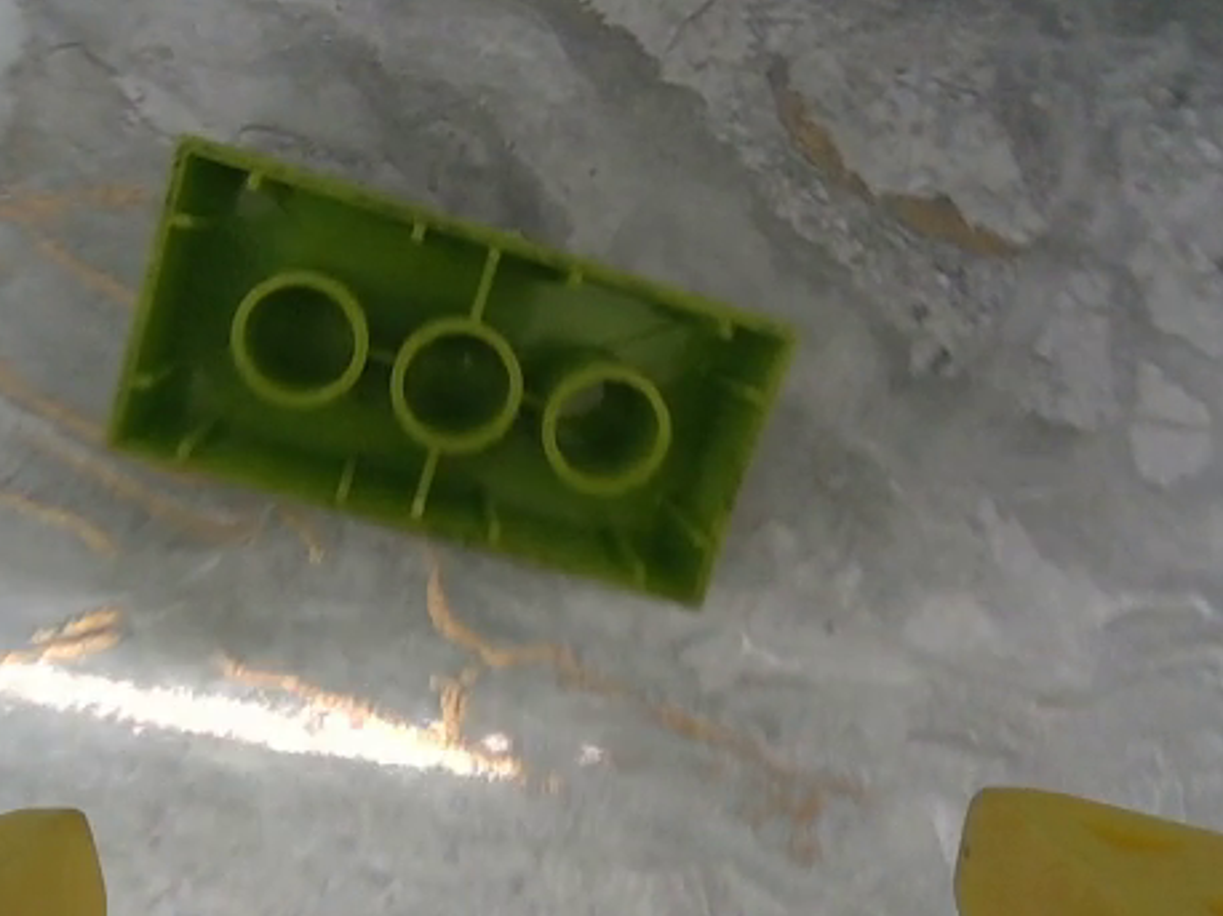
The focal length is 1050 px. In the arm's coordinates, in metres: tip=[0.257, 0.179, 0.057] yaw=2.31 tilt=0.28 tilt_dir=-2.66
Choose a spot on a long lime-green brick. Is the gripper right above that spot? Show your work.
Long lime-green brick: at (447, 375)
Going straight down, the gripper lands at: (502, 670)
Gap right in the image: about -0.006 m
Gap up in the image: about 0.041 m
Image right, in the arm's axes = (cos(yaw), sin(yaw)) = (cos(2.31), sin(2.31)) = (-0.674, 0.739)
Image up, in the arm's axes = (-sin(yaw), cos(yaw)) = (-0.739, -0.674)
Move = gap right * image right + gap up * image up = -0.006 * (-0.674, 0.739) + 0.041 * (-0.739, -0.674) = (-0.026, -0.032) m
Goal = tip + move = (0.257, 0.179) + (-0.026, -0.032) = (0.231, 0.147) m
Length of the move = sqrt((-0.026)^2 + (-0.032)^2) = 0.041 m
Lined up (within 0.02 m)? 0.041 >= 0.02, so no
